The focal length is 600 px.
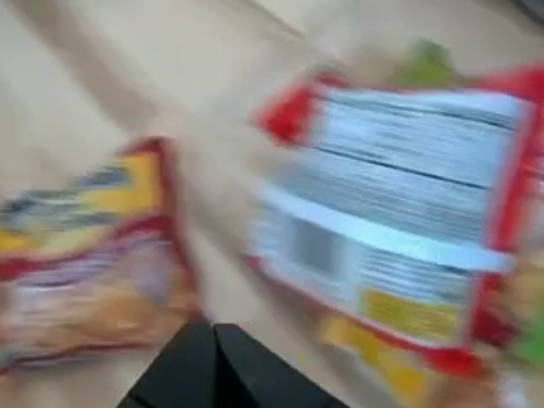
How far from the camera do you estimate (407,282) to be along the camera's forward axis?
0.24 metres

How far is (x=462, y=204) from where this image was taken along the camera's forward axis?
228 millimetres

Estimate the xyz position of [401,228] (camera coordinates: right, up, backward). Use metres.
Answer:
(0.047, -0.010, -0.235)

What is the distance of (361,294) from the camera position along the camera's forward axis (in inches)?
9.75

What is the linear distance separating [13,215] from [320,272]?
17.9 centimetres

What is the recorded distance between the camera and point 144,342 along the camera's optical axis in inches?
12.35

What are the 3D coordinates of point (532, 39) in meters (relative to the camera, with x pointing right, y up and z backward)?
(0.144, 0.092, -0.378)

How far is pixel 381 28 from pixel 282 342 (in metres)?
0.21

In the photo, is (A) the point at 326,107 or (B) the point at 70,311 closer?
(A) the point at 326,107

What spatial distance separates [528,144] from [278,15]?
0.23 metres

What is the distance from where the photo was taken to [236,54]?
0.41 m

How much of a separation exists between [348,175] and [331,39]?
184 mm

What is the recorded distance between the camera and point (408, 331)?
0.784 ft

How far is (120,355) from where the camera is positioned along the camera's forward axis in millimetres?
334

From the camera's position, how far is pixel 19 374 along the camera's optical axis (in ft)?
1.11

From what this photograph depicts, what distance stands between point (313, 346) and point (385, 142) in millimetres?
130

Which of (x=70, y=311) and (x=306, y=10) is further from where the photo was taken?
(x=306, y=10)

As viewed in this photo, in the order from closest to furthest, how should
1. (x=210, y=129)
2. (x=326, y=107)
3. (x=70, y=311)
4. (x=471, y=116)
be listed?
(x=471, y=116), (x=326, y=107), (x=70, y=311), (x=210, y=129)

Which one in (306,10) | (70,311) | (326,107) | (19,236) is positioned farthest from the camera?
(306,10)

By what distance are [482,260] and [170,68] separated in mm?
263

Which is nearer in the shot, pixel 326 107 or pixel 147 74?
pixel 326 107

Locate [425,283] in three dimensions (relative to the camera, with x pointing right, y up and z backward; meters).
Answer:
(0.055, -0.030, -0.234)

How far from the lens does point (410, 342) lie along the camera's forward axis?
0.24 m
